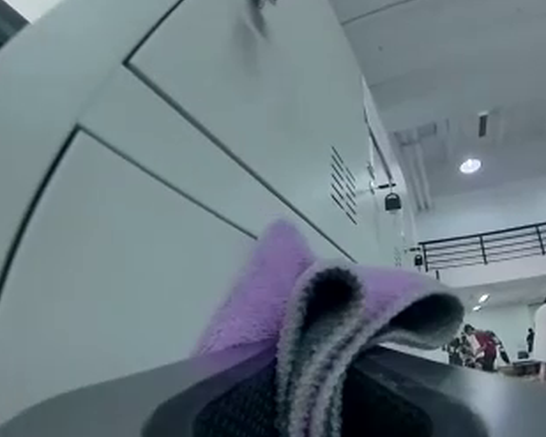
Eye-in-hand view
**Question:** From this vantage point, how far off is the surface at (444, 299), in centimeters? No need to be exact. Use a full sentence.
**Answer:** In camera coordinates, the surface at (444, 299) has a depth of 9 centimeters.

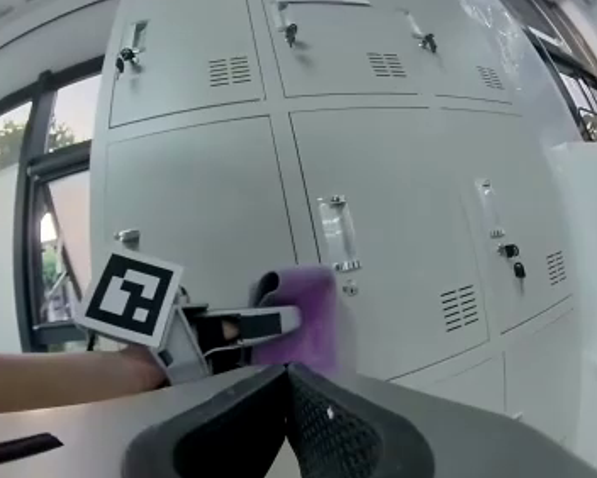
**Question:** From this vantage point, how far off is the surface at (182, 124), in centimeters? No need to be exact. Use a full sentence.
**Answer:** In camera coordinates, the surface at (182, 124) has a depth of 35 centimeters.

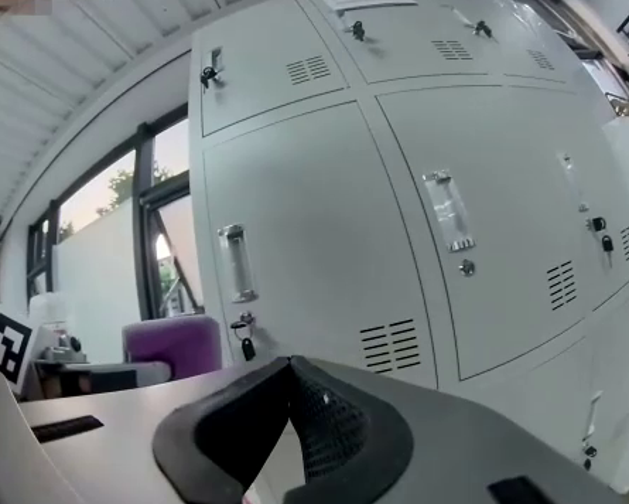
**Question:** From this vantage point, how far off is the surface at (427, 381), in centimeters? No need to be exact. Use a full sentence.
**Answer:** In camera coordinates, the surface at (427, 381) has a depth of 23 centimeters.

